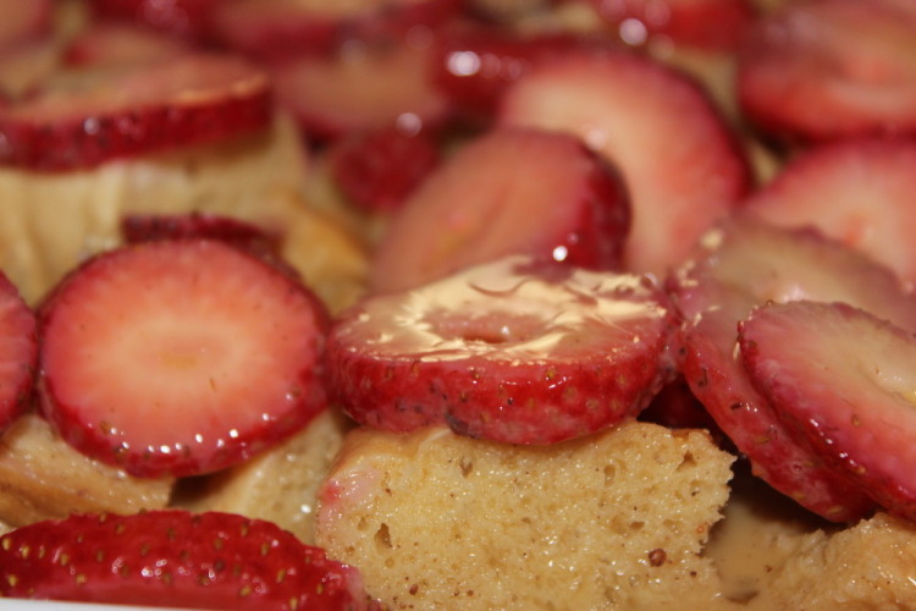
[request] what is distance of the sliced strawberry at (503, 353) to the camera
[reply] Approx. 0.157m.
[request] Work out how long the sliced strawberry at (503, 353) is.
[reply] Approx. 0.031m.
